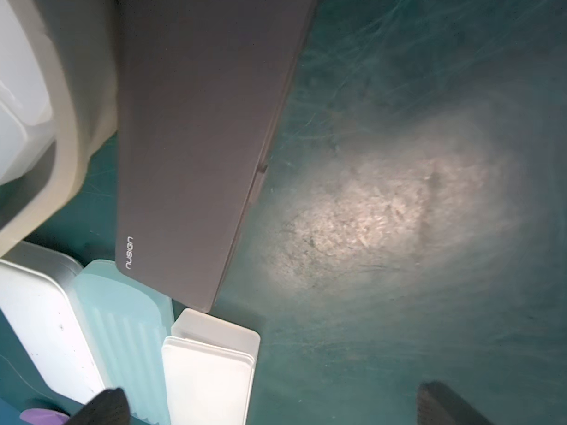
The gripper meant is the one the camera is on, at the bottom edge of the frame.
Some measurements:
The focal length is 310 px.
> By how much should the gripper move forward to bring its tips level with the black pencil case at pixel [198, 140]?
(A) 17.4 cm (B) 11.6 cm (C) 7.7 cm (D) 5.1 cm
C
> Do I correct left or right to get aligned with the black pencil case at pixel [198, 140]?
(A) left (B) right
A
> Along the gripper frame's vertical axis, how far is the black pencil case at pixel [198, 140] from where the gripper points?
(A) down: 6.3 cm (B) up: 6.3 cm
B
